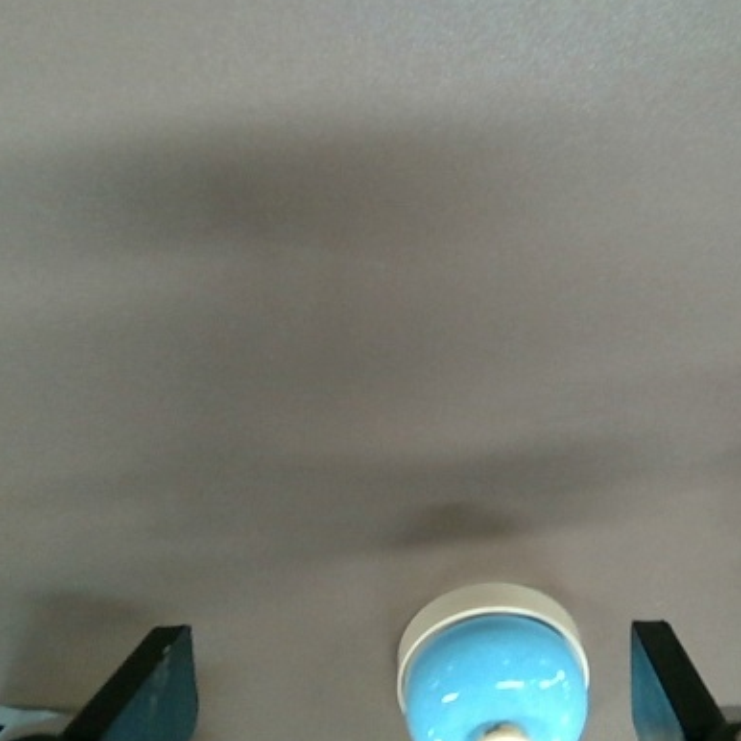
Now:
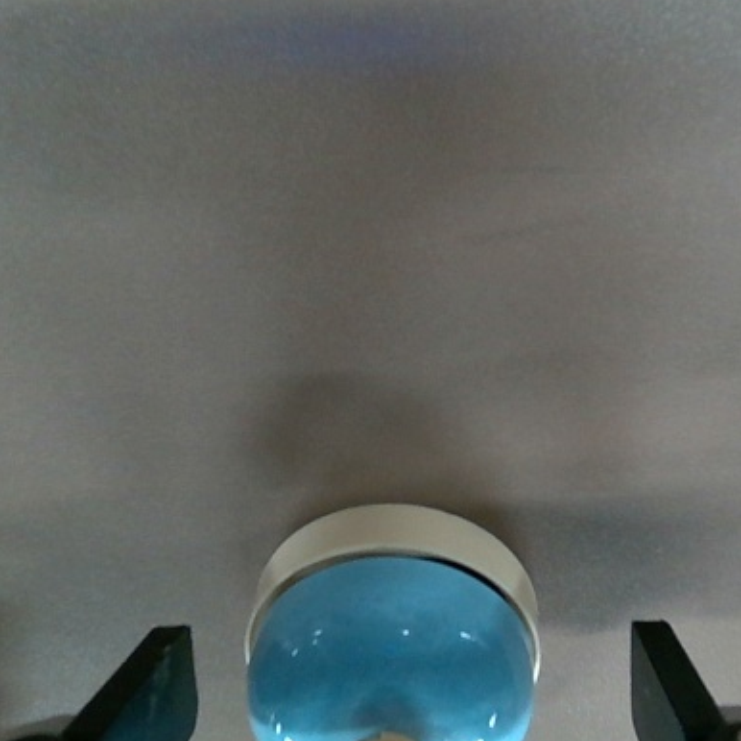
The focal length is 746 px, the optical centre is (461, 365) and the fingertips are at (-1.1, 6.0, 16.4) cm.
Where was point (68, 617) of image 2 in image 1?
[270, 674]
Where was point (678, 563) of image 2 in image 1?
[672, 610]
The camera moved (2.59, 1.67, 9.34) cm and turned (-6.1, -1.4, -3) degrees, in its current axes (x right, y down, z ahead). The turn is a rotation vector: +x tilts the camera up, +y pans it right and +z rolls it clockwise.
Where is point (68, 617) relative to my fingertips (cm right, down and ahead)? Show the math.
Match in image 1: (270, 674)
Lens distortion: small
With the camera's turn undone = (270, 674) rotated by (6.1, 1.4, 3) degrees = (283, 574)
Disparity in x = 283 - 68 = 215 px
Pixels from centre = 283 - 461 = -178 px
Depth = (focal length × move right - pixels from centre × move ahead) / disparity = (746 × 2.59 - (-178) × 9.34) / 215 = (1932.14 - (-1662.52)) / 215 = 3594.66 / 215 = 16.7 cm
Right of the camera = (x - centre x) × depth / focal length = (68 - 461) × 16.7 / 746 = -8.8 cm
Down from the camera = (y - centre y) × depth / focal length = (617 - 365) × 16.7 / 746 = 5.6 cm
Offset = (right, down, depth) - fingertips = (-8.8, 5.6, 16.7) - (-1.1, 6.0, 16.4) = (-7.7, -0.4, 0.3) cm
Is that point where the fingertips would close? no
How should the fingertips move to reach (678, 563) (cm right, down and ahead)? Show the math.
Match in image 1: (672, 610)
Lens distortion: small, but the parallax is too slight for a reliable depth
Depth by eye ≈ 16.1 cm
Right of the camera = (x - centre x) × depth / focal length = (678 - 461) × 16.1 / 746 = 4.7 cm
Down from the camera = (y - centre y) × depth / focal length = (563 - 365) × 16.1 / 746 = 4.3 cm
Offset = (right, down, depth) - fingertips = (4.7, 4.3, 16.1) - (-1.1, 6.0, 16.4) = (5.8, -1.7, -0.3) cm
Is that point where the fingertips would close? no
